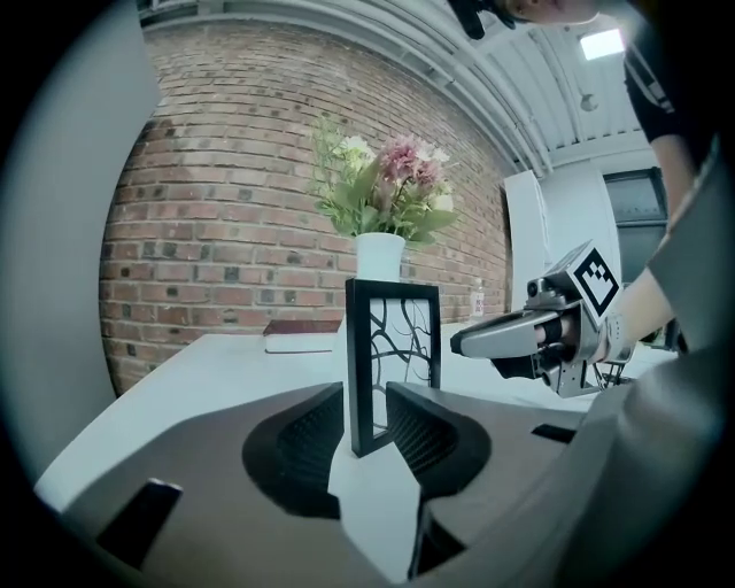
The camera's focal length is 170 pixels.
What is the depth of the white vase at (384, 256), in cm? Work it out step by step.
Actual span ≈ 4.8 cm
Endpoints: (356, 256), (401, 256)
Span in pixels = 401 − 356 = 45 px
Depth = focal length × actual span ÷ span in pixels = 170 × 4.8 ÷ 45 = 18.1 cm
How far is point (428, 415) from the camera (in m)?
0.06
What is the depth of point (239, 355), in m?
0.29
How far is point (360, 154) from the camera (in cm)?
15.6
